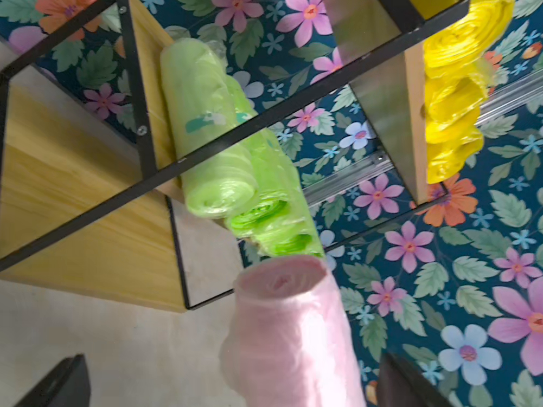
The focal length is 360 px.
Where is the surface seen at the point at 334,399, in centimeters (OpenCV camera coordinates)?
(2.7, 8.2, 17.7)

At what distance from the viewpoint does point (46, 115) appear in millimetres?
388

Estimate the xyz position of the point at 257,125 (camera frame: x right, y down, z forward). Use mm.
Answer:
(-10, -46, 221)

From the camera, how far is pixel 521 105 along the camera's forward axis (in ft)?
2.630

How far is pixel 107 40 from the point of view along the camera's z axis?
45.5 centimetres

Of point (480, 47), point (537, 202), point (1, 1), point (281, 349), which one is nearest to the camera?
point (281, 349)

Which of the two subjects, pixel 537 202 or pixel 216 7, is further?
pixel 537 202

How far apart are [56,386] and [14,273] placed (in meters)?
0.273

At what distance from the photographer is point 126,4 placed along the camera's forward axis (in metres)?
0.304

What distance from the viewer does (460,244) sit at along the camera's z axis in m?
0.761

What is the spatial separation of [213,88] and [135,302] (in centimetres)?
27.5

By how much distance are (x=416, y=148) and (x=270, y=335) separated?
0.221 metres

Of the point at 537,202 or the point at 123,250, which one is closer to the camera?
the point at 123,250

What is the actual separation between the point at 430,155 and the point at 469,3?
6.70 inches

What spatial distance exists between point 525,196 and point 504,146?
10.7 centimetres

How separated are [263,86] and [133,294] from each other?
0.369 m

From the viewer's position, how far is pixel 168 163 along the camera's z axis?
24.9 centimetres

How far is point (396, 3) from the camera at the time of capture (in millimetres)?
202

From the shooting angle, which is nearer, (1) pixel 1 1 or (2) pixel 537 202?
(1) pixel 1 1

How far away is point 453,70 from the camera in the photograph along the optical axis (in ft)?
0.791

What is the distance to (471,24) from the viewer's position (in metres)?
0.215

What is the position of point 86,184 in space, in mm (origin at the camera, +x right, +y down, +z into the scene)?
(-219, -22, 410)

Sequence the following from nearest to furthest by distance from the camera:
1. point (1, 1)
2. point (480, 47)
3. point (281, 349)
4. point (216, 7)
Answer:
point (281, 349) < point (480, 47) < point (1, 1) < point (216, 7)
